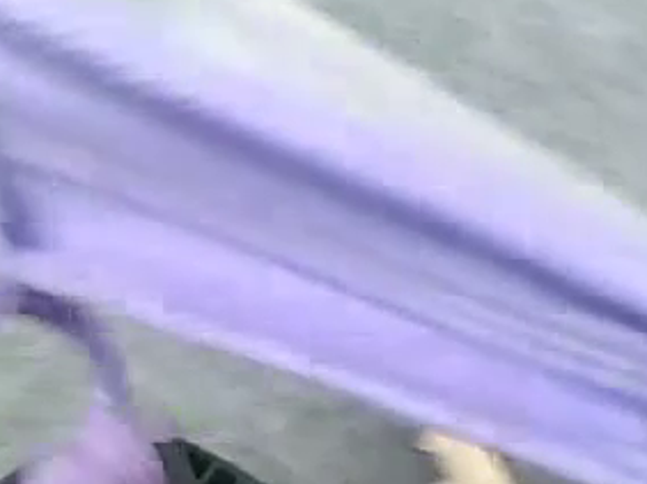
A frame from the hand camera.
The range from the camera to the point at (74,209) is 0.106m.
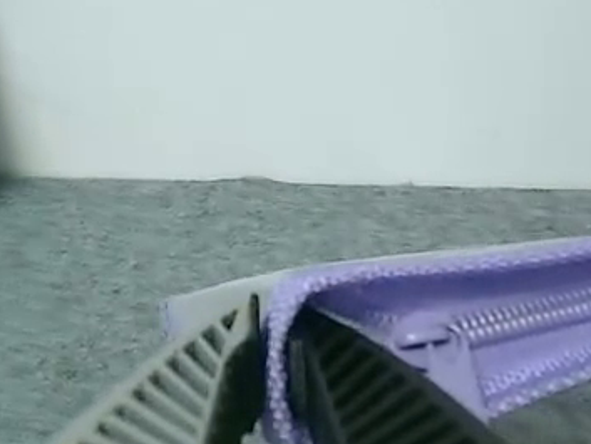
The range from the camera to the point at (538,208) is 0.476m.
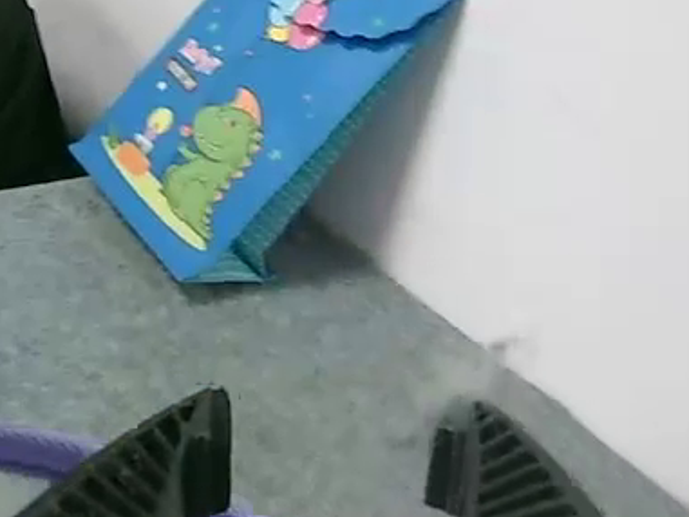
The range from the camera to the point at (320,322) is 0.541m.
